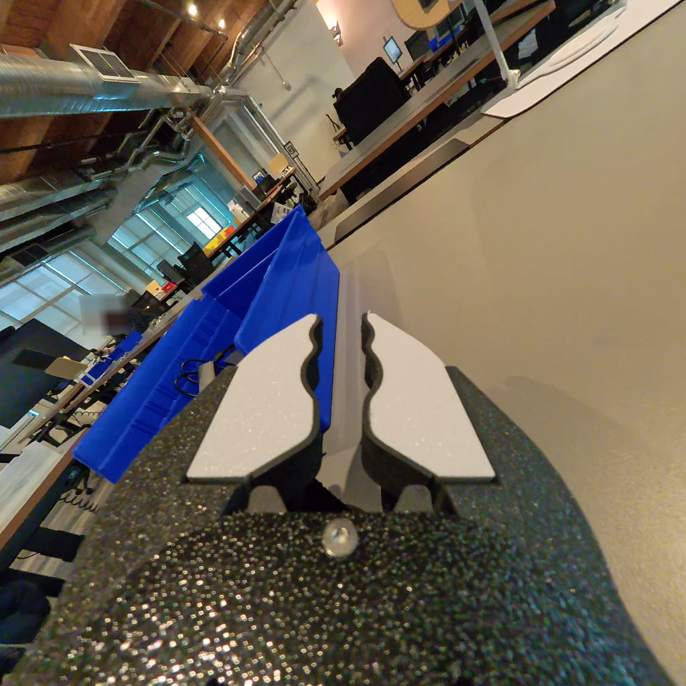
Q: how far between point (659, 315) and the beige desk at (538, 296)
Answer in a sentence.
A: My estimate is 0.06 m.
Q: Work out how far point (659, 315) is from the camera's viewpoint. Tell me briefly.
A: Looks like 0.13 m.
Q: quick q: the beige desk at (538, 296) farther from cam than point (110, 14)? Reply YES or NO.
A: NO
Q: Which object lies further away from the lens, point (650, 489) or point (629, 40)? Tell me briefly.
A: Probably point (629, 40).
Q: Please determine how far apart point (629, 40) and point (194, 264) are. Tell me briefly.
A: Just about 3.13 m.
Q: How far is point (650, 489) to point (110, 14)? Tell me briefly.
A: About 5.40 m.
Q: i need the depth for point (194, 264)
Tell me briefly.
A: Somewhere near 2.85 m.
